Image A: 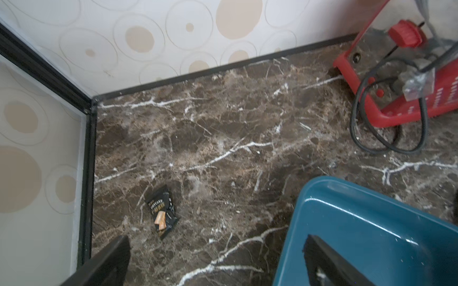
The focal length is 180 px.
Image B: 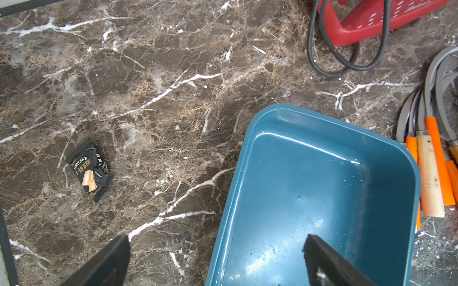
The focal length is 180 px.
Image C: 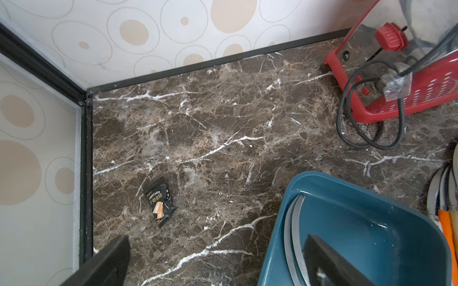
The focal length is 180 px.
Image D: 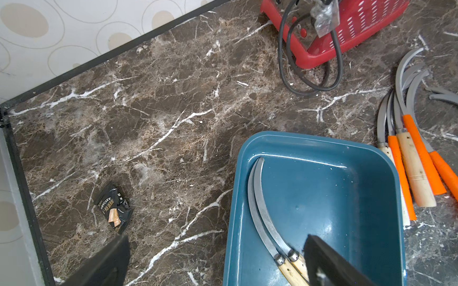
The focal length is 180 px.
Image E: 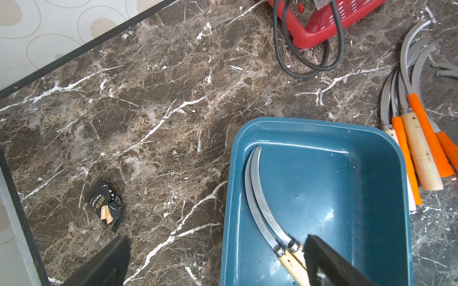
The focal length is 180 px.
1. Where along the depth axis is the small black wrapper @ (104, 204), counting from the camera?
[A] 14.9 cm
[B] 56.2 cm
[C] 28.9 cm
C
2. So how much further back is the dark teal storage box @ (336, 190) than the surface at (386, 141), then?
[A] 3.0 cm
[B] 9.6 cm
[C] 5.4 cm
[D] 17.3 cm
C
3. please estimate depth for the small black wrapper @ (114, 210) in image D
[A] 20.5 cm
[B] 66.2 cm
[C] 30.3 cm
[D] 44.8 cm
C
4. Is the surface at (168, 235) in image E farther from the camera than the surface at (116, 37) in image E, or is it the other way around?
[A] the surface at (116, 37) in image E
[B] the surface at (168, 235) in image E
A
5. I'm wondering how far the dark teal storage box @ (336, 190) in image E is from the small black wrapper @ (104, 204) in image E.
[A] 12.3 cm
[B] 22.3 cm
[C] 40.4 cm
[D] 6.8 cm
C
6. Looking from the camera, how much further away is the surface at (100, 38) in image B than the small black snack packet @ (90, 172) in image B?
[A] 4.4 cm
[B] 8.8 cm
A
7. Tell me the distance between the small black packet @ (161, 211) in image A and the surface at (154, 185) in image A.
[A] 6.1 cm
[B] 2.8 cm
A
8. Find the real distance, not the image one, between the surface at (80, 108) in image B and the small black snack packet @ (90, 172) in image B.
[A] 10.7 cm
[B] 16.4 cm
A
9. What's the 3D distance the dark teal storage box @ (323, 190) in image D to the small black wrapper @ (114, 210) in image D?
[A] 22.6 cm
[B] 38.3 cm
B
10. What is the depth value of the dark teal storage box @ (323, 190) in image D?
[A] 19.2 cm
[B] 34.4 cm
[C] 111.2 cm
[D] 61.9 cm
B
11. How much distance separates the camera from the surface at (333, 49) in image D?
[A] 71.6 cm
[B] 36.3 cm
B
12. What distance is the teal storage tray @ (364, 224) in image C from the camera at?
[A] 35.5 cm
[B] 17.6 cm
A
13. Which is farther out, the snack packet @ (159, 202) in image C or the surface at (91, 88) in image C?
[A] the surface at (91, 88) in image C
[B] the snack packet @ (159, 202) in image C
A
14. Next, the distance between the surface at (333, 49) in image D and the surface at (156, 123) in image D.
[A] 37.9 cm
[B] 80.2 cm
A
